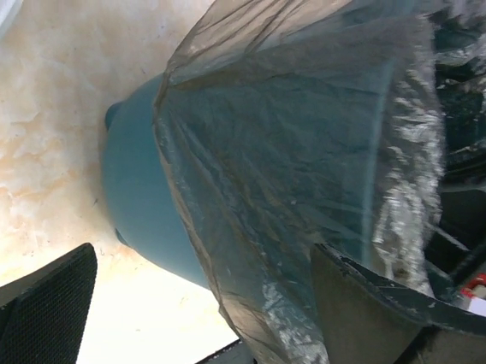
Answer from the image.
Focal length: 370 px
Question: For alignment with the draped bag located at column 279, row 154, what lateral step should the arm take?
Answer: 34 mm to the right.

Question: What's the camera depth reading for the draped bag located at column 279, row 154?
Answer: 165 mm.

